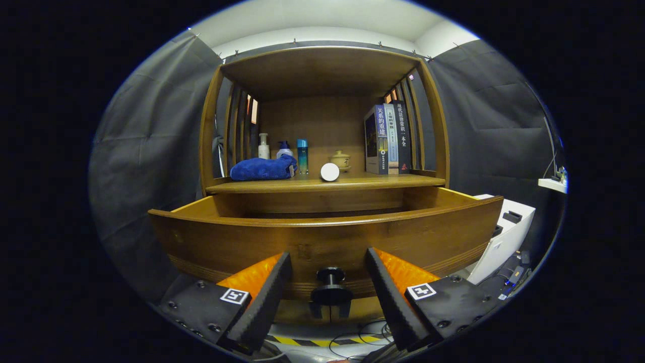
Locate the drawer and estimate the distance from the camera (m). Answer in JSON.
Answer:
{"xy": [322, 237], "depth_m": 0.144}

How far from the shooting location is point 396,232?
147 mm

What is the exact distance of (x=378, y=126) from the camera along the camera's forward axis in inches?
18.42

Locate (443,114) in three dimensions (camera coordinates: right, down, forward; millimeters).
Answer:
(299, -217, 302)

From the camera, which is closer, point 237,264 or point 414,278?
point 414,278

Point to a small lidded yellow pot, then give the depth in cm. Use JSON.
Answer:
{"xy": [340, 160], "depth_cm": 58.6}

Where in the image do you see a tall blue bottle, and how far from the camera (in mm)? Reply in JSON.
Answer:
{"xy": [302, 156], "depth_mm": 623}

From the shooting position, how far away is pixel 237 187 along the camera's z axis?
0.325 meters

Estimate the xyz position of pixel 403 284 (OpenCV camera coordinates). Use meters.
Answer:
(0.050, 0.072, 0.081)

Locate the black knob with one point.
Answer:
(330, 276)

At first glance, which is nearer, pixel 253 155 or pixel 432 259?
pixel 432 259

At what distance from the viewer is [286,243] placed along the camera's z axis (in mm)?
144

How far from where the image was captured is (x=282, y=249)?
145mm

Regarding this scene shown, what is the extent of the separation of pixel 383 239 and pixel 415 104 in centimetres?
49.8

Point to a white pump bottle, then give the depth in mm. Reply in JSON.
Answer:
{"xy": [263, 145], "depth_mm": 601}

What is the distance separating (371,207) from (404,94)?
47.3 cm

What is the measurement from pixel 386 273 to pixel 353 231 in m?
0.056

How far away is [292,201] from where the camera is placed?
0.485m

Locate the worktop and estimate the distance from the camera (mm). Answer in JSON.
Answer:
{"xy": [312, 185], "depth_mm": 320}

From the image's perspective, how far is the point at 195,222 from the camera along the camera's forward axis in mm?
140

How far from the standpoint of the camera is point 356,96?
2.048 feet

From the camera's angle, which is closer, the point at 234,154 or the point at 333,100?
the point at 234,154

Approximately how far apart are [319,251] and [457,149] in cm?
147.9
